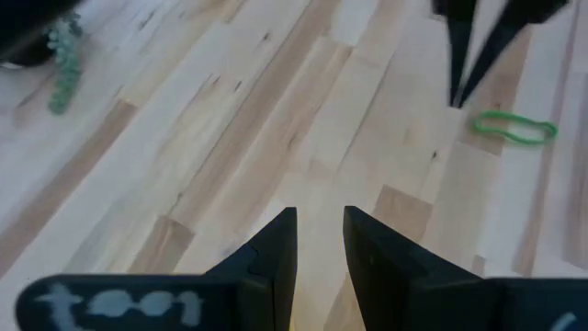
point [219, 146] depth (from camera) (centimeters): 29.8
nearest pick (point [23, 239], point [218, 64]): point [23, 239]
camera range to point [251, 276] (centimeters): 6.0
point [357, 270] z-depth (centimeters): 8.9
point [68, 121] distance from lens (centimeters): 31.8
